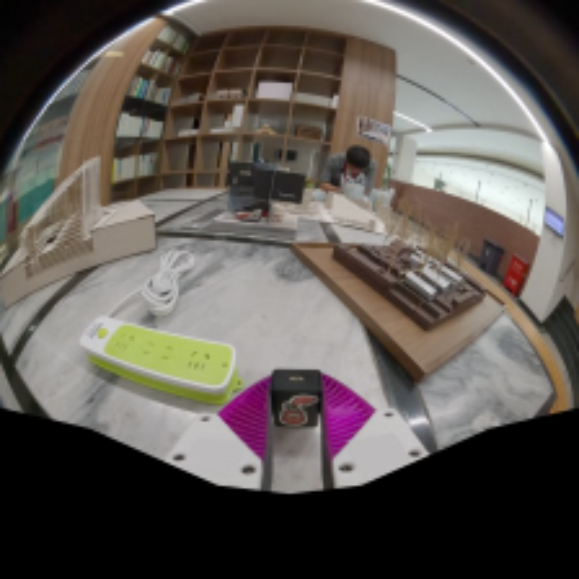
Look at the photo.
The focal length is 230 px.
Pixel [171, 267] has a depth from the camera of 1 foot.
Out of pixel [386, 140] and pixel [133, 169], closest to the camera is pixel [133, 169].
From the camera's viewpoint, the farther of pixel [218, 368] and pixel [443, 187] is pixel [443, 187].
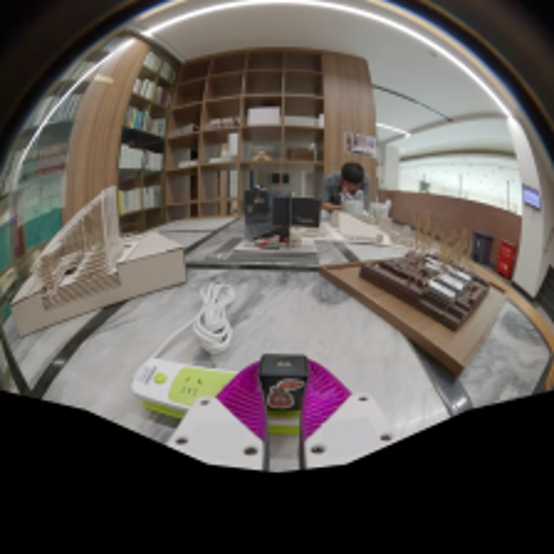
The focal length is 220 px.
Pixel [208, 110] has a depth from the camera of 8 feet.
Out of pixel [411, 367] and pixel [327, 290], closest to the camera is pixel [411, 367].
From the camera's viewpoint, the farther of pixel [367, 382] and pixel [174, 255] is pixel [174, 255].
